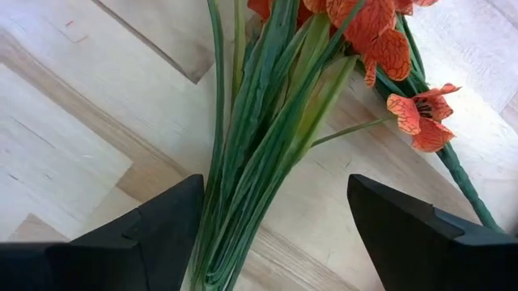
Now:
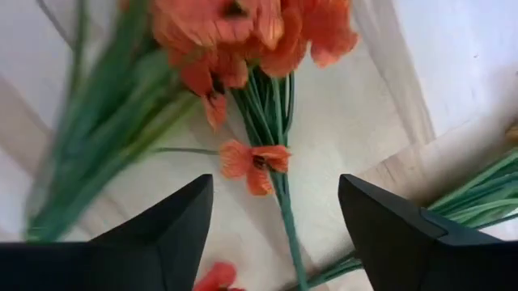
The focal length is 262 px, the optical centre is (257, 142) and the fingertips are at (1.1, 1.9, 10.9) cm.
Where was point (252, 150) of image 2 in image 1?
[416, 99]
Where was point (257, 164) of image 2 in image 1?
[423, 113]
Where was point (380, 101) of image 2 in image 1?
[493, 23]
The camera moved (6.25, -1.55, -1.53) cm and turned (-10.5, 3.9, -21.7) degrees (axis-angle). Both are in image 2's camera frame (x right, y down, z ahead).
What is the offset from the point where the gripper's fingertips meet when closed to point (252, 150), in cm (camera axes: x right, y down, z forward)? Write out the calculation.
In image 1: (416, 99)
Lens distortion: small
Corrected for the turn = (416, 99) rotated by (10.5, -3.9, 21.7) degrees = (410, 111)
Shift in x = 410 - 252 = 158 px
Pixels from centre = 410 - 257 = 153 px
Depth = (focal length * move right - pixels from centre * move ahead) / shift = (262 * 6.25 - 153 * (-1.53)) / 158 = (1637.5 - (-234.09)) / 158 = 1871.59 / 158 = 11.8 cm
Right of the camera = (x - centre x) * depth / focal length = (252 - 257) * 11.8 / 262 = -0.2 cm
Down from the camera = (y - centre y) * depth / focal length = (150 - 142) * 11.8 / 262 = 0.4 cm
From the fingertips = (right, down, depth) - fingertips = (-0.2, 0.4, 11.8) - (1.1, 1.9, 10.9) = (-1.3, -1.5, 0.9) cm
Is that point where the fingertips would close? maybe
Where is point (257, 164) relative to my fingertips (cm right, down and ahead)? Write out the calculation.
In image 1: (423, 113)
Lens distortion: small
Corrected for the turn = (423, 113) rotated by (10.5, -3.9, 21.7) degrees = (409, 126)
Shift in x = 409 - 257 = 152 px
Pixels from centre = 409 - 257 = 152 px
Depth = (focal length * move right - pixels from centre * move ahead) / shift = (262 * 6.25 - 152 * (-1.53)) / 152 = (1637.5 - (-232.56)) / 152 = 1870.06 / 152 = 12.3 cm
Right of the camera = (x - centre x) * depth / focal length = (257 - 257) * 12.3 / 262 = 0.0 cm
Down from the camera = (y - centre y) * depth / focal length = (164 - 142) * 12.3 / 262 = 1.0 cm
From the fingertips = (right, down, depth) - fingertips = (0.0, 1.0, 12.3) - (1.1, 1.9, 10.9) = (-1.1, -0.9, 1.4) cm
Is that point where the fingertips would close? no
